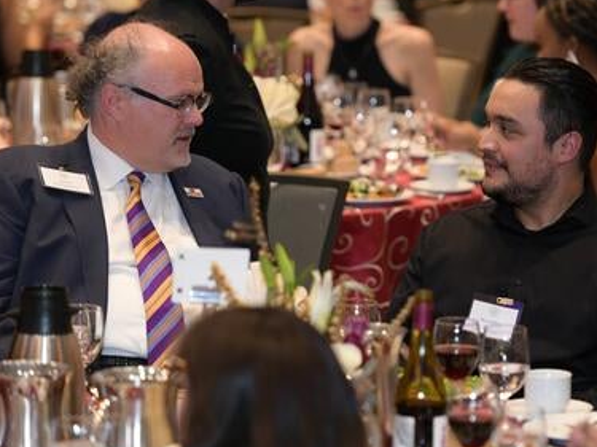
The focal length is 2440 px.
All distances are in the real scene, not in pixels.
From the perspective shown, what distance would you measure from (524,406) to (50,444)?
1.06 m

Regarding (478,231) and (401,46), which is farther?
(401,46)

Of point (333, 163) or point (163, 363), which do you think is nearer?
point (163, 363)

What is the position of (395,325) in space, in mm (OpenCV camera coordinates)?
(163, 171, 4092)

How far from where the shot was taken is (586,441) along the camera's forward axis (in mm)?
3617

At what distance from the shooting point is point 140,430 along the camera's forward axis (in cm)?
383

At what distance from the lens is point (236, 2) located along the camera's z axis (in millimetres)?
6814

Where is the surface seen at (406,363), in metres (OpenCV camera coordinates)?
(0.19, 0.25, 4.33)

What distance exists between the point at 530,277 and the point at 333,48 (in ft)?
14.6

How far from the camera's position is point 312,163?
816 cm

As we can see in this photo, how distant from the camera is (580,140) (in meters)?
5.66

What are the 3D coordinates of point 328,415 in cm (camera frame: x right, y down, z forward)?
(4, 24, 305)

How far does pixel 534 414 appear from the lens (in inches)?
159

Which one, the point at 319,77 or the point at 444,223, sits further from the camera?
the point at 319,77

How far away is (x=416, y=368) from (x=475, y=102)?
6105 mm

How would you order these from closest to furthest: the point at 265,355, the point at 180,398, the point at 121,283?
the point at 265,355 → the point at 180,398 → the point at 121,283

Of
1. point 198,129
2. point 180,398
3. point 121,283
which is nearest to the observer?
point 180,398

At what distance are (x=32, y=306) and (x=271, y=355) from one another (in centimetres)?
132

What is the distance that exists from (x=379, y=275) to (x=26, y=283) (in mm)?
2230

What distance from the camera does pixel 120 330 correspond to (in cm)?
520

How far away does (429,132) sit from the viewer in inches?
339

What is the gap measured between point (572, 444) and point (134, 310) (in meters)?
1.74

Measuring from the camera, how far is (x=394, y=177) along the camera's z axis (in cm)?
807
